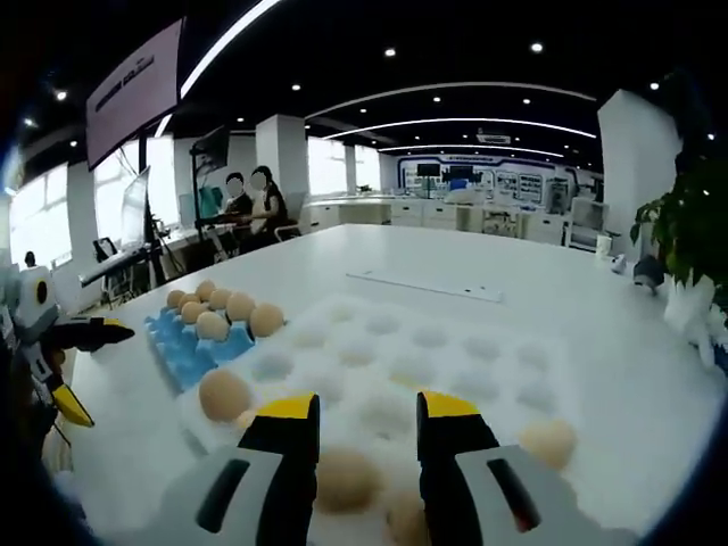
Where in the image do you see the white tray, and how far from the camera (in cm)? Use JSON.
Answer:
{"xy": [455, 341], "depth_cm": 21.2}

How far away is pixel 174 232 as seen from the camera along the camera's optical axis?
7.686ft

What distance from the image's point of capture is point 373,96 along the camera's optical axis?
325.5 cm

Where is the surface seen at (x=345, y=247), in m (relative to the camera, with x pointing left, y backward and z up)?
(0.068, -0.723, 0.106)

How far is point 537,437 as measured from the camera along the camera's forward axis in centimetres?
9.9

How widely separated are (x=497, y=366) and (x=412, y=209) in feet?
8.84

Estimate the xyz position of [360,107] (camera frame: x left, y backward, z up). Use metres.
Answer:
(0.159, -4.010, 3.626)

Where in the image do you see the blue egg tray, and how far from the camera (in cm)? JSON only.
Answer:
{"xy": [193, 347], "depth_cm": 21.4}

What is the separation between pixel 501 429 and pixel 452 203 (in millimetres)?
2770

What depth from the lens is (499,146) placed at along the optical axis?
5110 millimetres

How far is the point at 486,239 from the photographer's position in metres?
0.79

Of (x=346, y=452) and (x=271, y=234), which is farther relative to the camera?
(x=271, y=234)

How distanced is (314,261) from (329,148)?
6.14 metres

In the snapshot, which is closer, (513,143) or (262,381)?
(262,381)

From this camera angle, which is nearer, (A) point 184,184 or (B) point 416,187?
(A) point 184,184

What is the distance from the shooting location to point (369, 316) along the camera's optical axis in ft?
0.87

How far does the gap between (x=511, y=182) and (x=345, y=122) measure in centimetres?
474.4

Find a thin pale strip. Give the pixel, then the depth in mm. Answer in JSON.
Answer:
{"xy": [423, 284], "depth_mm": 427}

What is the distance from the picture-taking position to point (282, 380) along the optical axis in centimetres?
17.6

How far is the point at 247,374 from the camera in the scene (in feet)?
0.58
